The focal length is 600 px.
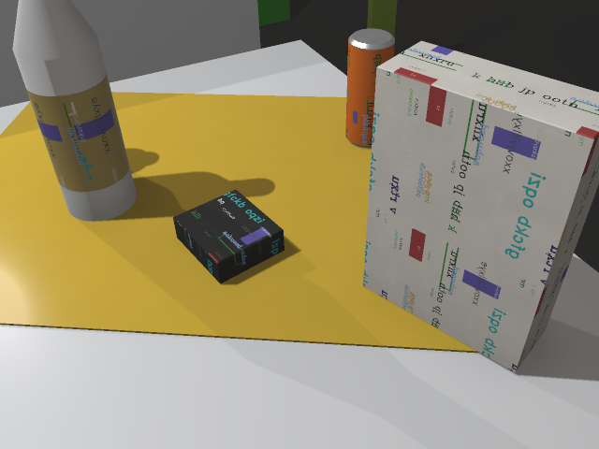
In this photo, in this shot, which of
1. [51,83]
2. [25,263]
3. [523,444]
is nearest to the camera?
[523,444]

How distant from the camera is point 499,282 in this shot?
0.448 metres

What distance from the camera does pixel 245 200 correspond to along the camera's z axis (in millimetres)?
624

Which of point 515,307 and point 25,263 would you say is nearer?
point 515,307

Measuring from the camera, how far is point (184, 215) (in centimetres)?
60.7

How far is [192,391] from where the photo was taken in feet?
1.584

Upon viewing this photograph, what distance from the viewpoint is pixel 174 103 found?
0.850m

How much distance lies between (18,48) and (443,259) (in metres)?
0.414

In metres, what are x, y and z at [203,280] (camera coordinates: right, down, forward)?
(-0.092, 0.054, 0.576)

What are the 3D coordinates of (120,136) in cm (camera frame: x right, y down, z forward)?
(-18.7, -9.2, 62.5)

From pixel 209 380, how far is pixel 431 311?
0.197 metres

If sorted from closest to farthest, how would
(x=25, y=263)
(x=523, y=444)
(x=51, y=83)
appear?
(x=523, y=444)
(x=51, y=83)
(x=25, y=263)

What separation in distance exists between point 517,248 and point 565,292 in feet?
0.562

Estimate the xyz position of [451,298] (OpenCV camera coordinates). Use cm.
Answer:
(12.5, 6.1, 49.2)

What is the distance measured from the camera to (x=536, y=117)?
14.31 inches

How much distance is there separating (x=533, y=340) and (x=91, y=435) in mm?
358

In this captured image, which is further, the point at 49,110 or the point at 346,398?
the point at 49,110

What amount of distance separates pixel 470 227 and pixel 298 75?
0.542m

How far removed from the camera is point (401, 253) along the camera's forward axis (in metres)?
0.506

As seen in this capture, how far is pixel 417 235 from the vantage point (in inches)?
18.93

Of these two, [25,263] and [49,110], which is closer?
[49,110]

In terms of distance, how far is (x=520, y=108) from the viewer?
1.223ft

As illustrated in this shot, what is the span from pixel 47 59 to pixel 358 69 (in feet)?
1.085
